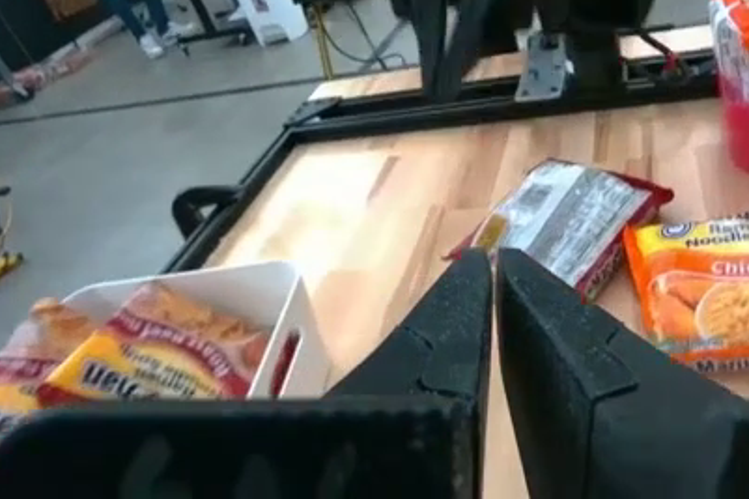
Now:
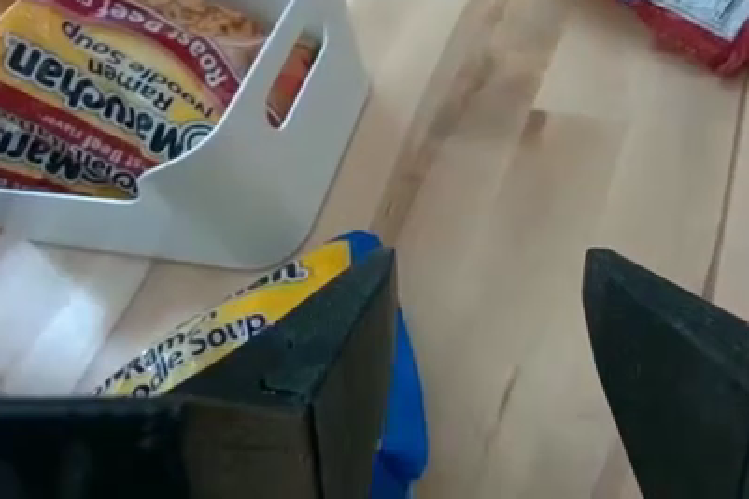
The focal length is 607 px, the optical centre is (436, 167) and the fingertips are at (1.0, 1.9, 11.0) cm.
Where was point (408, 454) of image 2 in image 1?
out of view
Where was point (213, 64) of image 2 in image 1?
[220, 360]
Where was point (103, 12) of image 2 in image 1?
[145, 332]
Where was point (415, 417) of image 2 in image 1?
out of view
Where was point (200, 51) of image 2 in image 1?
[211, 352]
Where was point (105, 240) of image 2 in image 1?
out of view
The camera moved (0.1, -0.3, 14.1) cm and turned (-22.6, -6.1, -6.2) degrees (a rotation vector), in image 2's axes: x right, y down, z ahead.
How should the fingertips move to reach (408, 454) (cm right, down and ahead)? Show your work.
Match in image 1: out of view, so can't triangulate
Depth by eye ~ 16.6 cm
Right of the camera = (x - centre x) * depth / focal length = (408 - 436) * 16.6 / 607 = -0.8 cm
Down from the camera = (y - centre y) * depth / focal length = (454 - 167) * 16.6 / 607 = 7.8 cm
From the fingertips = (right, down, depth) - fingertips = (-0.8, 7.8, 16.6) - (1.0, 1.9, 11.0) = (-1.8, 5.9, 5.6) cm
Is that point where the fingertips would close? no
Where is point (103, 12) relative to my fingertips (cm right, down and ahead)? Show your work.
Match in image 1: (145, 332)
Lens distortion: small
With the camera's turn undone = (145, 332) rotated by (22.6, 6.1, 6.2) degrees = (223, 60)
Parallax in x = 223 - 103 = 120 px
Pixels from centre = 223 - 436 = -213 px
Depth = (focal length * move right - pixels from centre * move ahead) / parallax = (607 * 0.1 - (-213) * 14.1) / 120 = (60.7 - (-3003.3)) / 120 = 3064 / 120 = 25.5 cm
Right of the camera = (x - centre x) * depth / focal length = (103 - 436) * 25.5 / 607 = -14.0 cm
Down from the camera = (y - centre y) * depth / focal length = (12 - 167) * 25.5 / 607 = -6.5 cm
From the fingertips = (right, down, depth) - fingertips = (-14.0, -6.5, 25.5) - (1.0, 1.9, 11.0) = (-15.0, -8.4, 14.5) cm
Is that point where the fingertips would close? no
